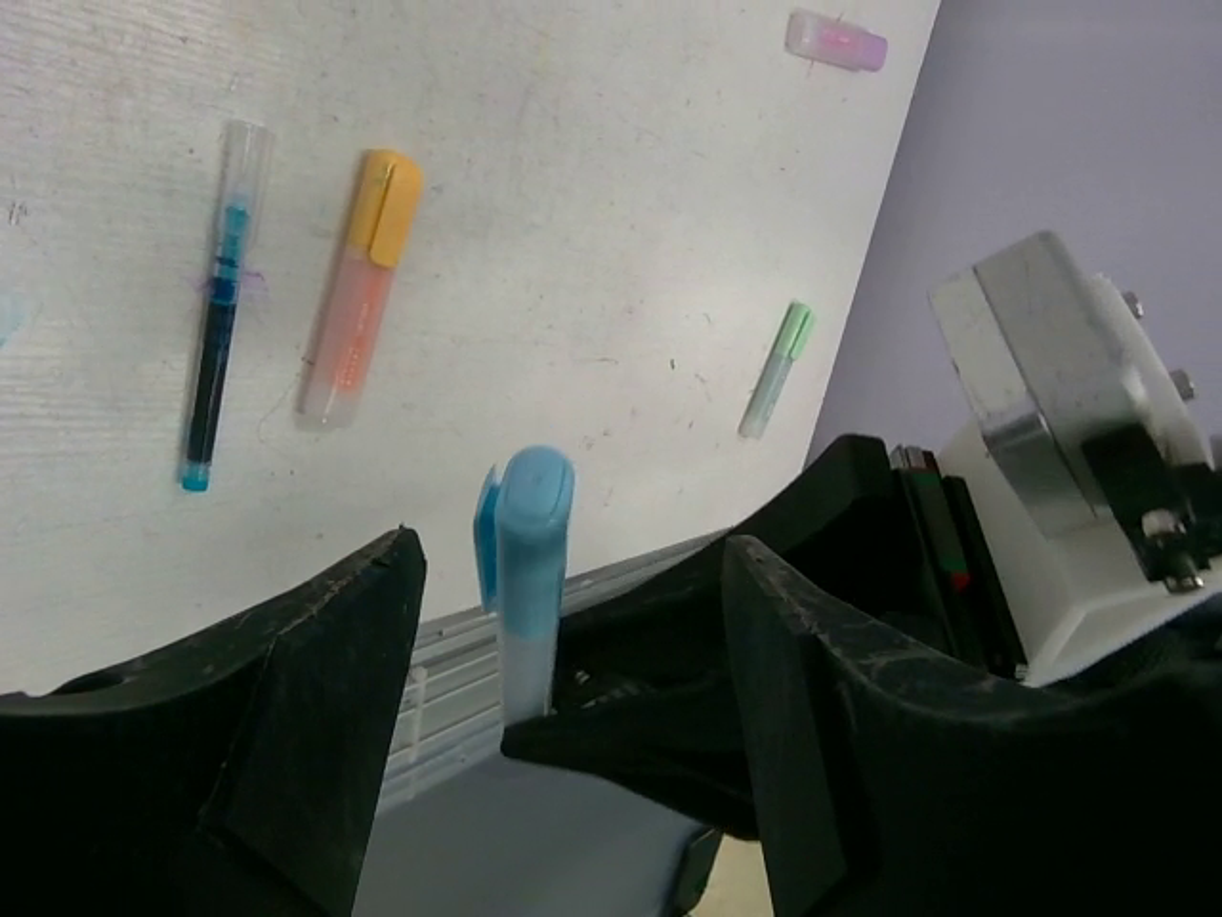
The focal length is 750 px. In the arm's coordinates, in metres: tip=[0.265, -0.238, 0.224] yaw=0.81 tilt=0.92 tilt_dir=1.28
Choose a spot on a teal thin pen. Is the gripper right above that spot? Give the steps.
Teal thin pen: at (220, 316)
Spot straight below the gripper: (563, 546)
Gap right in the picture ≈ 0.024 m, after correcting for the viewing angle (in raw pixels, the point is left of the landing spot)
Gap up in the picture ≈ -0.001 m
Picture right, in the arm's axes = (cos(yaw), sin(yaw)) = (cos(0.81), sin(0.81)) = (0.689, 0.724)
Picture up, in the arm's axes = (-sin(yaw), cos(yaw)) = (-0.724, 0.689)
Move = gap right × picture right + gap up × picture up = 0.024 × (0.689, 0.724) + (-0.001) × (-0.724, 0.689) = (0.017, 0.017) m
New position = tip + move = (0.265, -0.238) + (0.017, 0.017) = (0.282, -0.221) m
Distance to move = √(0.017² + 0.017²) = 0.024 m
Lined up (within 0.02 m)? 0.024 ≥ 0.02, so no
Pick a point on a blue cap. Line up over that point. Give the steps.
Blue cap: at (526, 541)
Spot straight below the gripper: (563, 546)
Gap right in the picture ≈ -0.010 m
Gap up in the picture ≈ 0.007 m
Picture right, in the arm's axes = (cos(yaw), sin(yaw)) = (cos(0.81), sin(0.81)) = (0.689, 0.724)
Picture up, in the arm's axes = (-sin(yaw), cos(yaw)) = (-0.724, 0.689)
Move = gap right × picture right + gap up × picture up = -0.010 × (0.689, 0.724) + 0.007 × (-0.724, 0.689) = (-0.012, -0.002) m
New position = tip + move = (0.265, -0.238) + (-0.012, -0.002) = (0.253, -0.240) m
Distance to move = √((-0.012)² + (-0.002)²) = 0.012 m
Lined up before moving (within 0.02 m)? 0.012 < 0.02, so yes
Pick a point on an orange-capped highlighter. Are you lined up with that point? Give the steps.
Orange-capped highlighter: at (386, 203)
Spot straight below the gripper: (563, 546)
Gap right in the picture ≈ 0.096 m, after correcting for the viewing angle (in raw pixels, the point is left of the landing spot)
Gap up in the picture ≈ 0.032 m
Picture right, in the arm's axes = (cos(yaw), sin(yaw)) = (cos(0.81), sin(0.81)) = (0.689, 0.724)
Picture up, in the arm's axes = (-sin(yaw), cos(yaw)) = (-0.724, 0.689)
Move = gap right × picture right + gap up × picture up = 0.096 × (0.689, 0.724) + 0.032 × (-0.724, 0.689) = (0.043, 0.092) m
New position = tip + move = (0.265, -0.238) + (0.043, 0.092) = (0.308, -0.146) m
Distance to move = √(0.043² + 0.092²) = 0.102 m
Lined up (within 0.02 m)? 0.102 ≥ 0.02, so no
